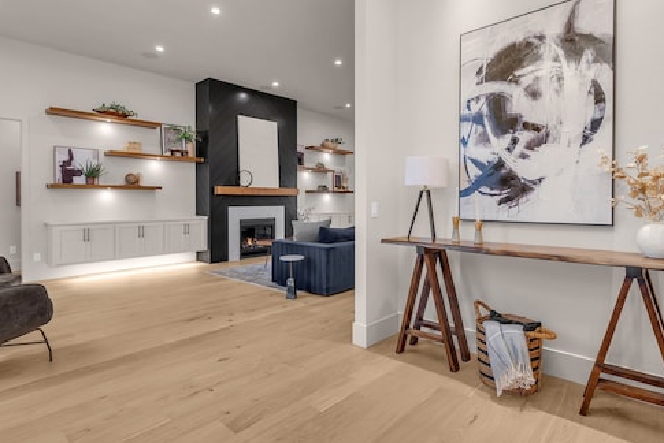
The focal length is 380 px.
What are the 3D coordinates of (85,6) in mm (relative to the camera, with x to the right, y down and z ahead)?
(-2768, -2426, 4175)

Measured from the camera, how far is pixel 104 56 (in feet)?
18.7

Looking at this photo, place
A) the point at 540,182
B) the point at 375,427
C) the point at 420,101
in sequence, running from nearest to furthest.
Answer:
the point at 375,427
the point at 540,182
the point at 420,101

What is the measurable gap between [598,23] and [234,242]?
6.19 metres

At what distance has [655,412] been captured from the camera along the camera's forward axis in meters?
2.12

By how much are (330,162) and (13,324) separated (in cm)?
772

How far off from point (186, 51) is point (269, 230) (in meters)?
3.63

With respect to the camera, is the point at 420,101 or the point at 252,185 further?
the point at 252,185

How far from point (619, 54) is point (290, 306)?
3.43 metres

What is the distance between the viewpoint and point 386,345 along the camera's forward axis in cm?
305

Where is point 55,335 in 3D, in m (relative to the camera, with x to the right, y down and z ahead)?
(-2.36, 0.97, 3.29)

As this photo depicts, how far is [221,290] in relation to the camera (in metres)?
4.89

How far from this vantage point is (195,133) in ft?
22.9

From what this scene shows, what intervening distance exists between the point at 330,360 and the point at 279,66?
490 centimetres

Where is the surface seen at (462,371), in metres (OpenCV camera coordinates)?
(0.87, 1.00, 2.61)

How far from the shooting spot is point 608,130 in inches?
87.3

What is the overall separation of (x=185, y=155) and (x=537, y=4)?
228 inches

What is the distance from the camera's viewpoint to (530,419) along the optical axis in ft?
6.73

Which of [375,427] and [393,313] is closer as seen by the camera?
[375,427]

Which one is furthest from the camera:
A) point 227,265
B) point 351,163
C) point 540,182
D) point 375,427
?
point 351,163

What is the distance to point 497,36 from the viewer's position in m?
2.61

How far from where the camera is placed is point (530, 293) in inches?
103

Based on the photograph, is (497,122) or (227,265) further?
(227,265)
